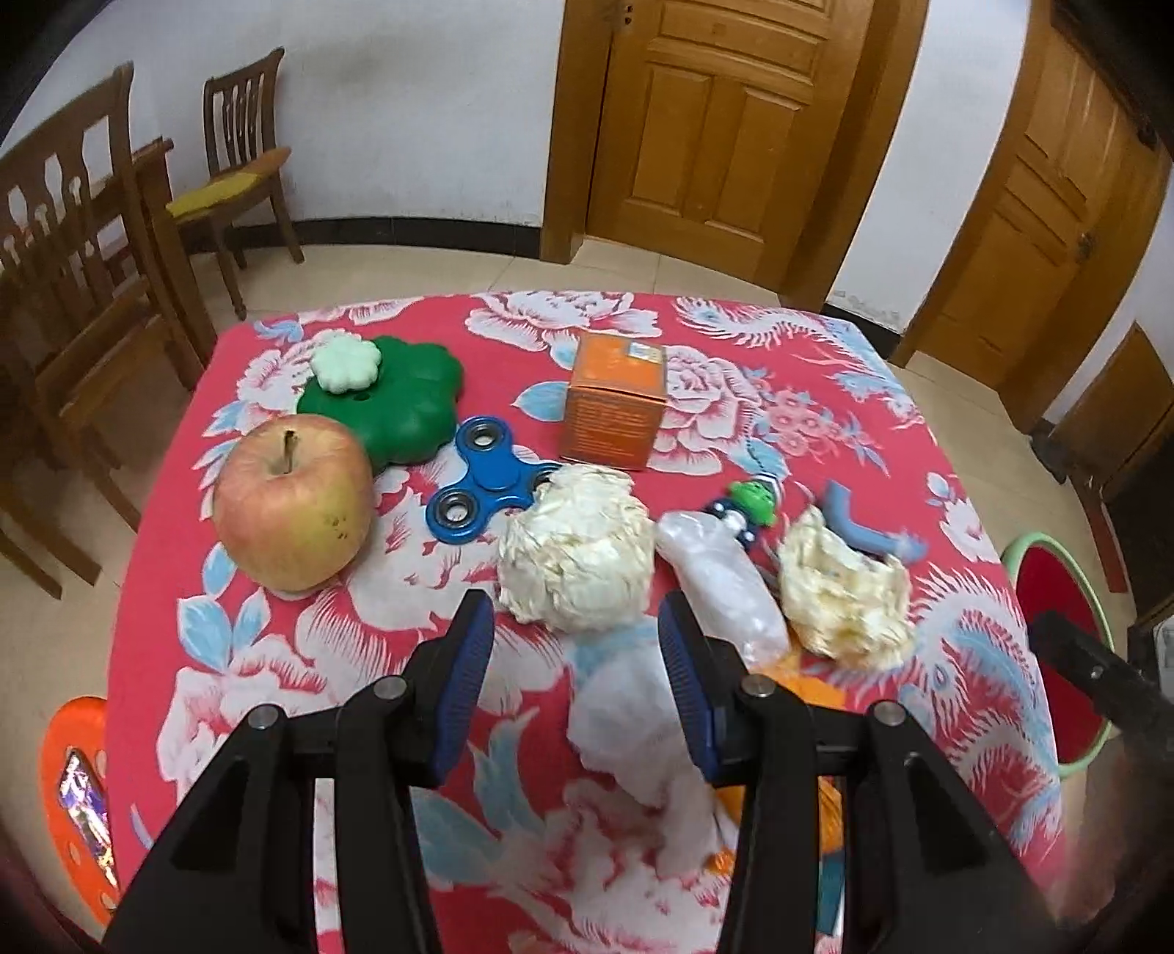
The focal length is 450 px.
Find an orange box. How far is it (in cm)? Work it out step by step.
Location: (617, 398)
Edges: (567, 392), (663, 410)
Apparent size = sqrt((663 - 567)^2 + (410 - 392)^2) = 98 px
Real size: about 4.2 cm
Distance from the camera = focal length * real size / apparent size = 450 * 4.2 / 98 = 19.3 cm
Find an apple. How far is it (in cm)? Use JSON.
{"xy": [291, 498], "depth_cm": 13.5}
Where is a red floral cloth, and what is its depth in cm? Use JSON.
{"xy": [540, 853], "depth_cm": 12.5}
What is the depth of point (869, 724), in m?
0.062
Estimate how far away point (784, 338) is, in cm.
32.4
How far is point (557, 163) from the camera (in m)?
1.123
